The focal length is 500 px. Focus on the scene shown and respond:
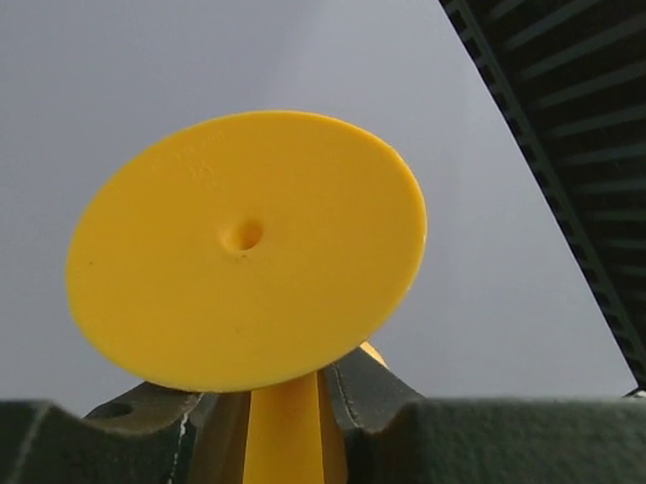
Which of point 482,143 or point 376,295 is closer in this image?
point 376,295

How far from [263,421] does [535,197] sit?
0.68m

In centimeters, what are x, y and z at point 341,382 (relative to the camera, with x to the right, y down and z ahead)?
(0.3, 2.5, 8.8)

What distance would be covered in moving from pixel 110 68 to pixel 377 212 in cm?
62.5

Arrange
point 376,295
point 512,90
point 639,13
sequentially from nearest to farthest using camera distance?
1. point 376,295
2. point 639,13
3. point 512,90

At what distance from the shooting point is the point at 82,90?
1.997ft

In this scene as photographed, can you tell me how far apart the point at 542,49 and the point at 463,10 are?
473 mm

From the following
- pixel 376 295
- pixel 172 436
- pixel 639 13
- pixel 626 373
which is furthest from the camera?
pixel 639 13

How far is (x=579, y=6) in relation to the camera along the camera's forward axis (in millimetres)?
2193

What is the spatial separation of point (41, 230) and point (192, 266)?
2.006 feet

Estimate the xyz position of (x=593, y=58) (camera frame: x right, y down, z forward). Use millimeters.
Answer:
(1202, -814, 2237)

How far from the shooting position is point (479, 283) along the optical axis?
0.71 meters

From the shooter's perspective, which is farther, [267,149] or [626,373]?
[626,373]

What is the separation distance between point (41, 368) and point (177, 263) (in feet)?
2.08

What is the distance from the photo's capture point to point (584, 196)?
8.246 ft

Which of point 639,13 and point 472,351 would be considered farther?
point 639,13

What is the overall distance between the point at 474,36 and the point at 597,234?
1.21 metres

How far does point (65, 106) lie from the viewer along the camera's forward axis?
0.61m

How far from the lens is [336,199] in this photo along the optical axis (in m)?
0.10

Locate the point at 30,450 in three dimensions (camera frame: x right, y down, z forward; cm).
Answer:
(-2.2, 1.6, 3.6)

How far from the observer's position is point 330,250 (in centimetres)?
9.1

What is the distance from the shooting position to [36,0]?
59.6cm

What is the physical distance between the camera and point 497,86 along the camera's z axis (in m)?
2.57
